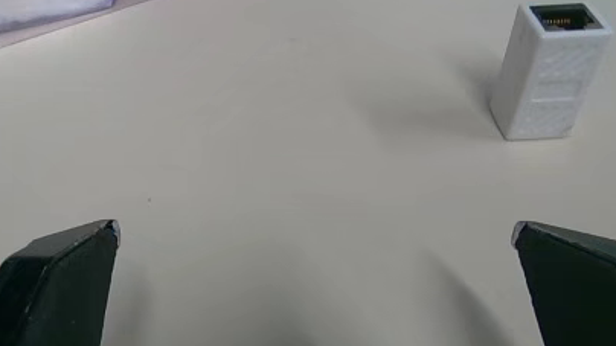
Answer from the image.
- What length does the white coupler have (cm)?
- Probably 3.7 cm.
- I'm curious how wide the white coupler is. In cm, please.
- I'd estimate 2.3 cm.
